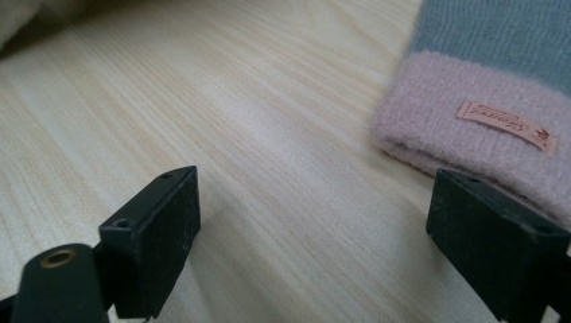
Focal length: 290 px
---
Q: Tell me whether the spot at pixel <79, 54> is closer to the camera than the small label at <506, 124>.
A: nope
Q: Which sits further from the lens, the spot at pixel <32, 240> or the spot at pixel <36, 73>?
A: The spot at pixel <36, 73> sits farther back.
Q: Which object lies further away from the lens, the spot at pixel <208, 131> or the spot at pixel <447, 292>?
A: The spot at pixel <208, 131> is further away.
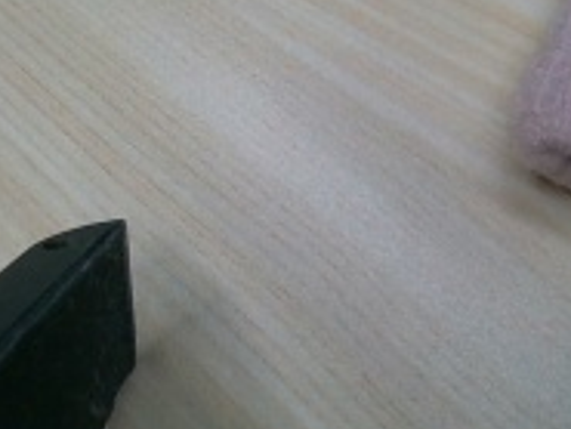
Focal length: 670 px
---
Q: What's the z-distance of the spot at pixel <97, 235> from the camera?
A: The spot at pixel <97, 235> sits about 0.082 metres away.
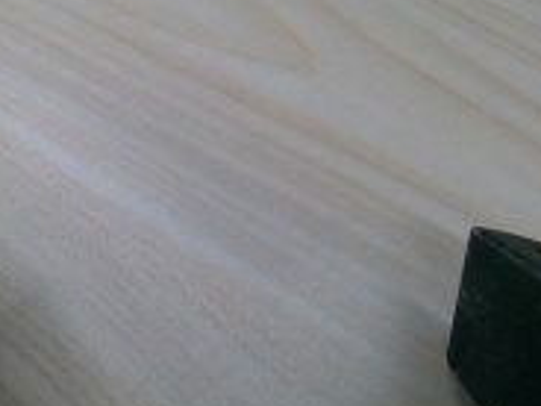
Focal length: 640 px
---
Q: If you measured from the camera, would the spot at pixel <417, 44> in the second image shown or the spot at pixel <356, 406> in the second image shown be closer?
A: the spot at pixel <356, 406> in the second image shown
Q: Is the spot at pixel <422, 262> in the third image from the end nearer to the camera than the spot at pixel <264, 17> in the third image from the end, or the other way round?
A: The spot at pixel <422, 262> in the third image from the end is in front.
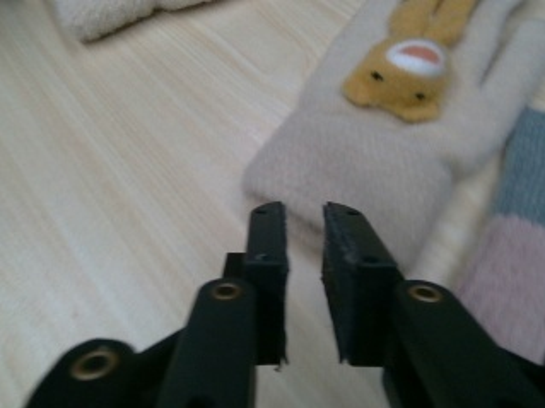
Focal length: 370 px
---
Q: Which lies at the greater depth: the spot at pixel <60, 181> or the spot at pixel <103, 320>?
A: The spot at pixel <60, 181>, by depth.
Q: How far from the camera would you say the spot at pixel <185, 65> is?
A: It's about 0.197 metres away.
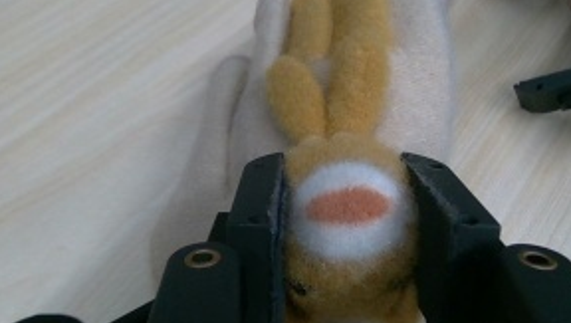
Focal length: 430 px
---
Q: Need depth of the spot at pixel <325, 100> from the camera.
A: About 0.118 metres.
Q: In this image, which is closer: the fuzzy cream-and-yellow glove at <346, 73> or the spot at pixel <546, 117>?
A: the fuzzy cream-and-yellow glove at <346, 73>
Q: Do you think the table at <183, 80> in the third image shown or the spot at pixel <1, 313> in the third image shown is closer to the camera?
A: It's the spot at pixel <1, 313> in the third image shown.
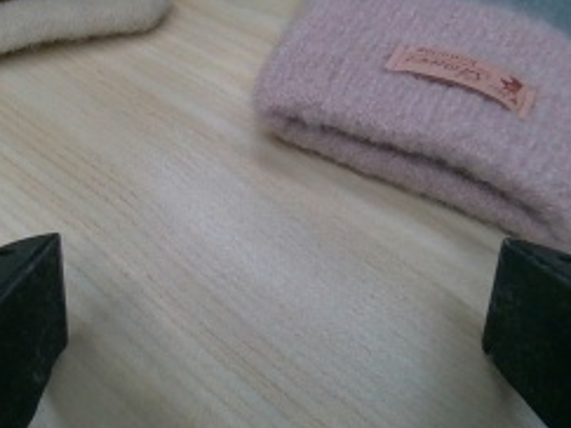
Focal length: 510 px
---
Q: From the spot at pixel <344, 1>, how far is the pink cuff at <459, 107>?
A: Looks like 0.042 metres.
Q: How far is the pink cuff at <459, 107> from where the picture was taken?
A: Somewhere near 0.112 metres.
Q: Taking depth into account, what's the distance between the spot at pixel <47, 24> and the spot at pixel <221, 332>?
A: Approximately 0.096 metres.
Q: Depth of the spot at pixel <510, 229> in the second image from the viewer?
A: 0.108 metres from the camera.
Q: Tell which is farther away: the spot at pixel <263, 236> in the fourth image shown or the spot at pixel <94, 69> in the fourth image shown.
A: I'd go with the spot at pixel <94, 69> in the fourth image shown.
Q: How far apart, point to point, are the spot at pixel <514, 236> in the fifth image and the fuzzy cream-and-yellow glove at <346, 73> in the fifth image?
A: Roughly 0.132 metres.
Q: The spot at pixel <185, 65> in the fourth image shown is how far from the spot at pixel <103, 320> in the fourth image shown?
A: Just about 0.132 metres.
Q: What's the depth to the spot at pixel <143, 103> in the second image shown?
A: It's 0.127 metres away.
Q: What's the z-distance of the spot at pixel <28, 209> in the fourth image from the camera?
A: The depth is 0.162 metres.
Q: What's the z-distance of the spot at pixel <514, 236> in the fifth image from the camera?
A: 0.193 metres or so.
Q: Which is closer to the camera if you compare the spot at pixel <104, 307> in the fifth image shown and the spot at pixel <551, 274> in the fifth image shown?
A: Looks like the spot at pixel <551, 274> in the fifth image shown.
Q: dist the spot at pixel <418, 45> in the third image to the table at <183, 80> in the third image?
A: My estimate is 0.051 metres.
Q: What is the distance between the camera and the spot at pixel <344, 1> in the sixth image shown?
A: 0.130 metres from the camera.
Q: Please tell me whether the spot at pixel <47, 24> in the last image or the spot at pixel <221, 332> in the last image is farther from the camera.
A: I'd go with the spot at pixel <47, 24> in the last image.
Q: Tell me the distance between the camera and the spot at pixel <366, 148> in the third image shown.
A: The spot at pixel <366, 148> in the third image shown sits about 0.128 metres away.
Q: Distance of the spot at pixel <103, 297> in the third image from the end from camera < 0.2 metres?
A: yep
